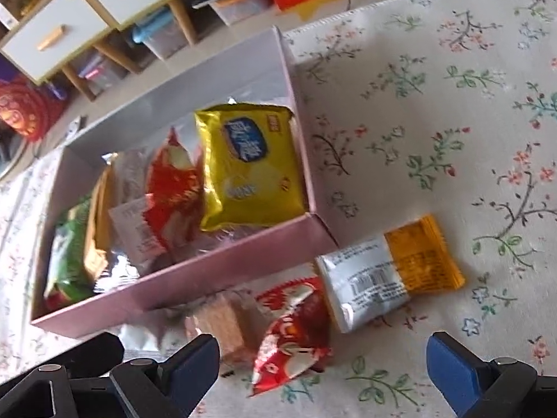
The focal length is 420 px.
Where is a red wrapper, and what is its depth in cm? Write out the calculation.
Position in the image: (296, 339)
Edges: (264, 335), (328, 335)
Apparent size = 328 - 264 = 64 px
Physical size ≈ 3.3 cm
Depth = focal length * physical size / apparent size = 420 * 3.3 / 64 = 21.7 cm
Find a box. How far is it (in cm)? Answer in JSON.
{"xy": [255, 66], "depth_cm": 33.1}
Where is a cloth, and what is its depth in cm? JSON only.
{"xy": [492, 106], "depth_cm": 24.7}
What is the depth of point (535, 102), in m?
0.236
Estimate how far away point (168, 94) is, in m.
0.339
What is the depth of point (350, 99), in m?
0.295
